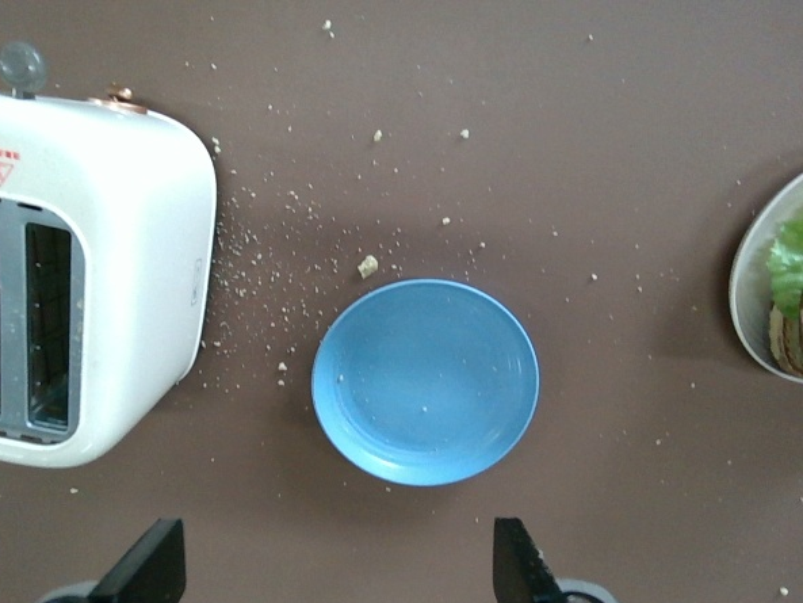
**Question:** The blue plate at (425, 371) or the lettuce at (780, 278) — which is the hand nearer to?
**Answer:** the blue plate

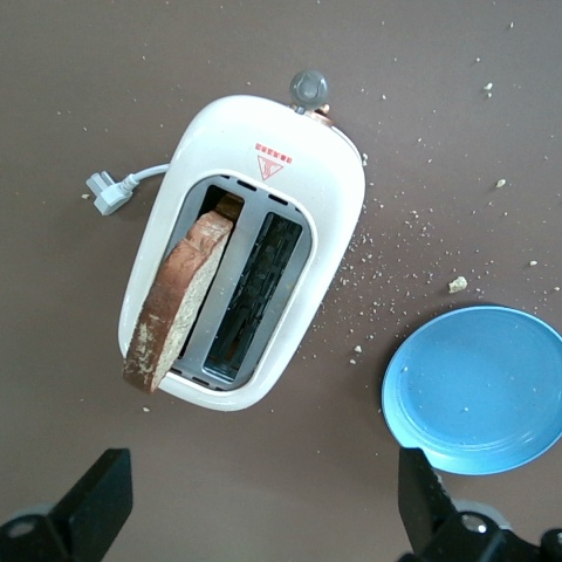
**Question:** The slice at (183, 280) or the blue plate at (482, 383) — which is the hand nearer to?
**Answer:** the slice

